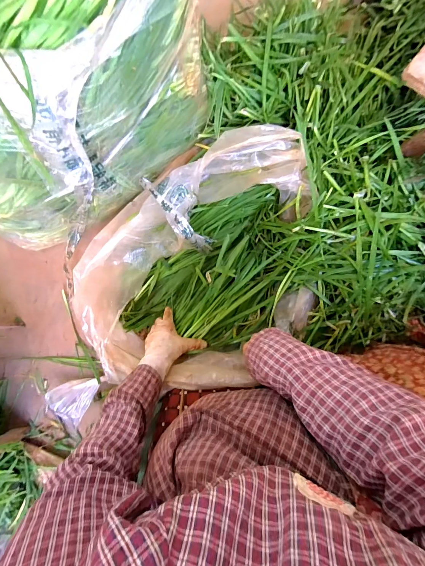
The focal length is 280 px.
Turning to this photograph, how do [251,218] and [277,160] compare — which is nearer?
[277,160]

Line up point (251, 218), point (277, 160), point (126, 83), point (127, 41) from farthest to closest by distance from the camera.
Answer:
1. point (251, 218)
2. point (277, 160)
3. point (126, 83)
4. point (127, 41)

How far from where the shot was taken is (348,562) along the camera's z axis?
173 mm

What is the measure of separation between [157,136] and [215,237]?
224 millimetres

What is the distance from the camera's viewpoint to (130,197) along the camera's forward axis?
23.28 inches

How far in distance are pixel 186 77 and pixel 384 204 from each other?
418 millimetres

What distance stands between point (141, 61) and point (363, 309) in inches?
19.81

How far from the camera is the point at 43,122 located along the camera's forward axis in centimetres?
31.4

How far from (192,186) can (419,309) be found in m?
0.530

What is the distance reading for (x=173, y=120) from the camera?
0.498 m

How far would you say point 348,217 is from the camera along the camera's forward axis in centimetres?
52.7

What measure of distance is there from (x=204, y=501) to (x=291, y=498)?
2.82 inches

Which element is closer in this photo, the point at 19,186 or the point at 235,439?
the point at 235,439

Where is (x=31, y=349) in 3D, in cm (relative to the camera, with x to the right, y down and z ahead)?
(-46.5, 17.1, 69.4)

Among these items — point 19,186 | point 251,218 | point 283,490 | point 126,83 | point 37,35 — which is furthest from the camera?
point 251,218

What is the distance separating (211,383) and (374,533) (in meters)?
0.301

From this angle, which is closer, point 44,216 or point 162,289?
point 44,216

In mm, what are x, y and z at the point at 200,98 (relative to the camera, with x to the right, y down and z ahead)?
(-24, -353, 531)

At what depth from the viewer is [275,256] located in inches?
21.31

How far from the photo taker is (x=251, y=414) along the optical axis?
0.353 meters

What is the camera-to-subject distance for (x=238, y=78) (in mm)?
554

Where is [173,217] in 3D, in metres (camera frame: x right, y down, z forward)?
(-0.074, -0.123, 0.517)

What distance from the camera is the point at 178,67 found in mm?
440
